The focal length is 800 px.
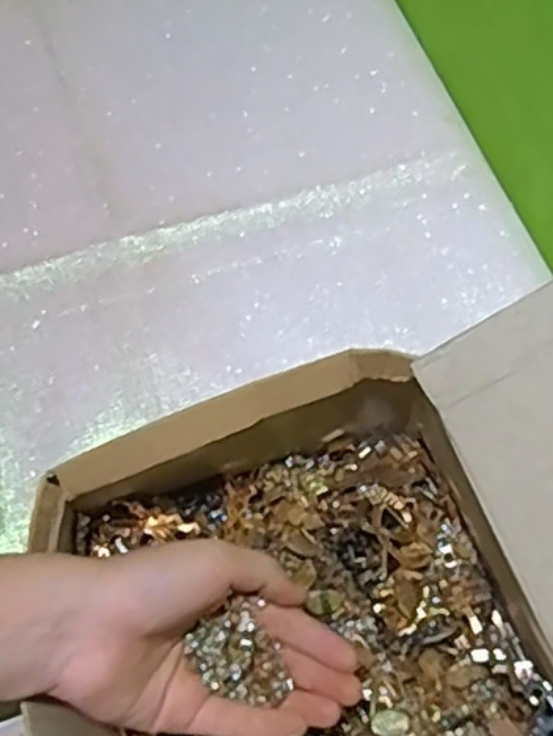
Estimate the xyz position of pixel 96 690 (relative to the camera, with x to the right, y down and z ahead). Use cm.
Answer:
(-7.1, 12.5, 33.3)

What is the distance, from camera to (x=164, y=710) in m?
0.36

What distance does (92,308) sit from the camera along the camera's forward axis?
20.75 inches

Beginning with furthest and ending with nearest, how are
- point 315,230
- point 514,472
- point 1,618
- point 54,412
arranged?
point 315,230 → point 54,412 → point 514,472 → point 1,618

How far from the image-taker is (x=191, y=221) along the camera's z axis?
55.1cm

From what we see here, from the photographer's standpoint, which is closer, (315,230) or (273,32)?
(315,230)

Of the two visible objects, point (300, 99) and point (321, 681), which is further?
point (300, 99)

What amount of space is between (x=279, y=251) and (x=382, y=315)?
8.4cm

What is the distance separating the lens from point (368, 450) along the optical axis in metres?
0.47

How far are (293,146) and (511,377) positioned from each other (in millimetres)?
282

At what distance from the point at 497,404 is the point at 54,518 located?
0.21 metres

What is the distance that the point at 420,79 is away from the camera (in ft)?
1.96

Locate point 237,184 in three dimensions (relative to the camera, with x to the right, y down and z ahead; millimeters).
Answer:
(-28, -132, 561)

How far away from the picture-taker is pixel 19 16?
2.047ft

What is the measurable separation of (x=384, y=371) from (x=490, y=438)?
64 mm

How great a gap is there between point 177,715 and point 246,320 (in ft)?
0.79

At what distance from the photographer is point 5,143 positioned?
0.57m

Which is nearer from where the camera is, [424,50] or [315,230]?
[315,230]

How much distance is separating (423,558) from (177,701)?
0.492 feet

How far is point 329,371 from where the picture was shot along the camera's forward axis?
0.40 meters

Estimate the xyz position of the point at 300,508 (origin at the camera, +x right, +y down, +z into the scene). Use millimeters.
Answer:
(13, 75, 453)

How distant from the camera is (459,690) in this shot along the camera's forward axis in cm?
42.5

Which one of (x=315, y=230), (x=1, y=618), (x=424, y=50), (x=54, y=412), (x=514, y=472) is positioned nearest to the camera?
(x=1, y=618)
